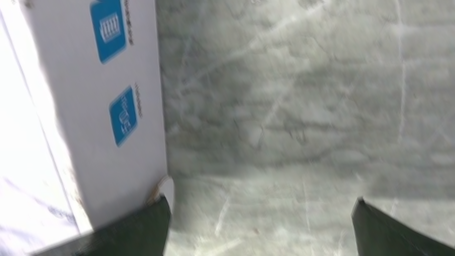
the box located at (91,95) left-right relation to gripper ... left
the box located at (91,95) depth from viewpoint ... 96 millimetres
